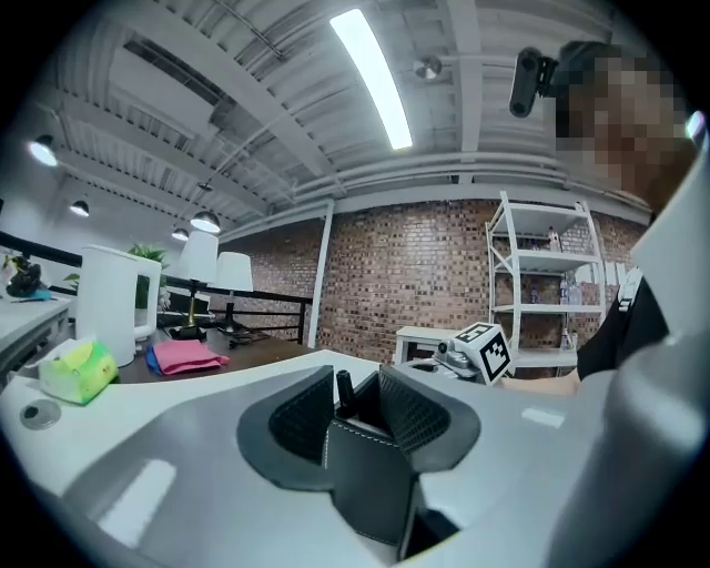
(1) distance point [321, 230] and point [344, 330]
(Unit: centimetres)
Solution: Looks like 174.4 centimetres.
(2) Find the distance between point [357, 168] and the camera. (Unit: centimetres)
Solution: Estimated at 201.9 centimetres.
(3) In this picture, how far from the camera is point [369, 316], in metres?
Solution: Looks like 2.181 metres.
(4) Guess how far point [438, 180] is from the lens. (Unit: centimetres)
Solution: That's 206.3 centimetres.
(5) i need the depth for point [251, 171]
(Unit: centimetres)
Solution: I'd say 234.1 centimetres.
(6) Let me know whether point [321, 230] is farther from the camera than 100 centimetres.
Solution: Yes
